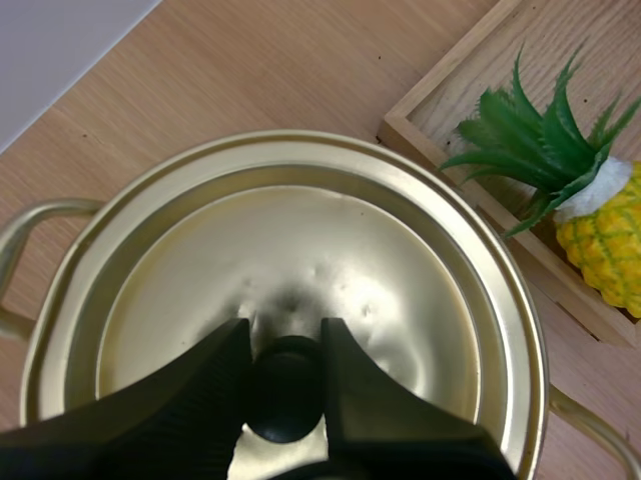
Report the depth value at point [222, 329].
Answer:
114 mm
Work out which of point [191, 50] and the gold lid at [300, 260] is closer to the camera.
Answer:
the gold lid at [300, 260]
camera to point [126, 381] distance pls
Answer:
138 mm
depth of point [441, 175]
Answer:
186 mm
Tell me the distance from the viewpoint to point [330, 275].
Answer:
135 mm
I want to know how far point [281, 349] is from the camera.
Answer:
114 mm
Work out how far point [603, 305] is from the camera's viewpoint.
Answer:
179 mm
How far is it from the gold lid at [300, 260] over to point [281, 349]?
Answer:
34 mm
